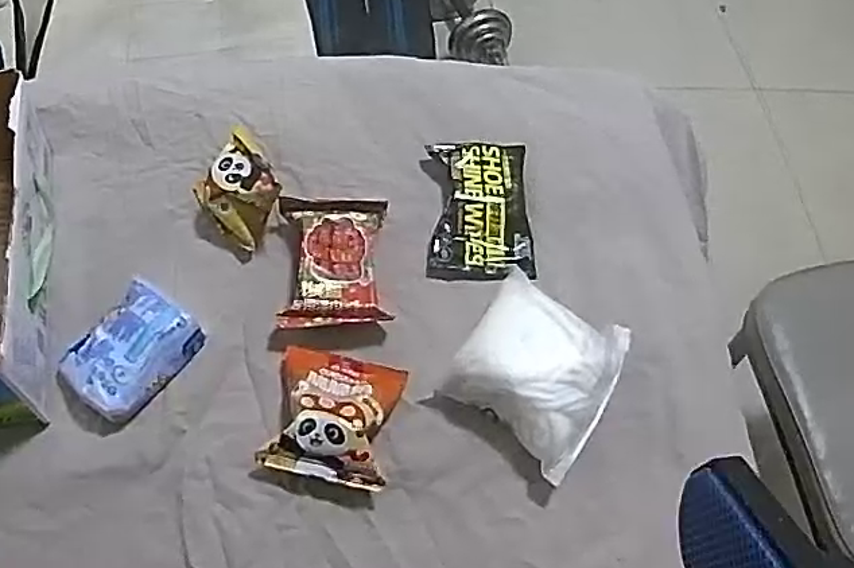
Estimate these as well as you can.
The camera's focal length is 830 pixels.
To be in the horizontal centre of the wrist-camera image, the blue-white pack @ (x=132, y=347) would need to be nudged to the right.
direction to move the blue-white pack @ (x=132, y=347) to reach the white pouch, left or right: right
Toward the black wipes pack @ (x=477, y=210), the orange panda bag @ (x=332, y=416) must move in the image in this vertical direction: up.
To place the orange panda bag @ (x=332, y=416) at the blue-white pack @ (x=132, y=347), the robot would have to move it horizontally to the left in the image.
